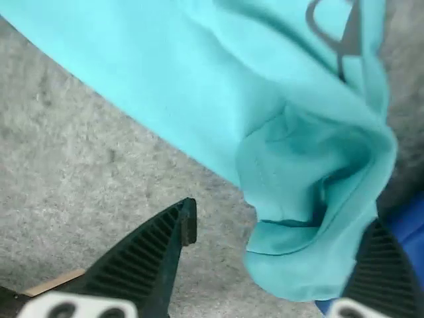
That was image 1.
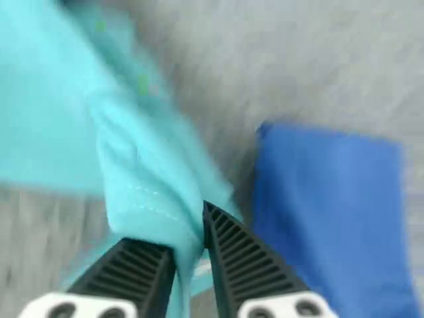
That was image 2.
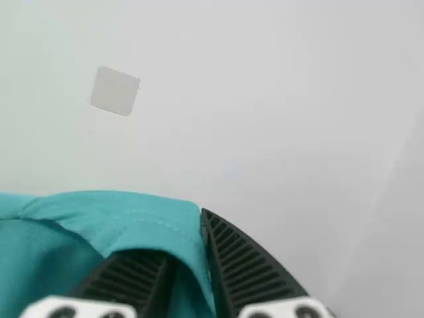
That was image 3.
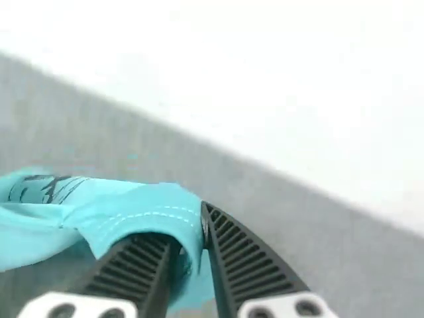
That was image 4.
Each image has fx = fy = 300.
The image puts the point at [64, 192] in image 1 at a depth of 19.1 cm.
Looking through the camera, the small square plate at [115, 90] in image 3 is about 42.8 cm away.
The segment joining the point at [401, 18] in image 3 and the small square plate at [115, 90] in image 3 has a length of 46.7 cm.
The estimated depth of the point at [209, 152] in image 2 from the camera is 23.8 cm.
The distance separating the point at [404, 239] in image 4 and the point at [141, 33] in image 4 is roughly 55.8 cm.
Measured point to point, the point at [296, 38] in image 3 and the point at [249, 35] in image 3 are 7.5 cm apart.
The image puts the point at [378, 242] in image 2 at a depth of 24.2 cm.
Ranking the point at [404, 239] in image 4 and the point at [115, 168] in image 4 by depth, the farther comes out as the point at [404, 239] in image 4.
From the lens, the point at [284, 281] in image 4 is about 8.5 cm away.
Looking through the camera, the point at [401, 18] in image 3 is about 48.6 cm away.
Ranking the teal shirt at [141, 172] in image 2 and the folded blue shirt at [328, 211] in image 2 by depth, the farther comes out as the folded blue shirt.
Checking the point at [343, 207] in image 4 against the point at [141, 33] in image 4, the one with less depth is the point at [141, 33] in image 4.
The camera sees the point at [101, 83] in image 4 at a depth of 47.3 cm.
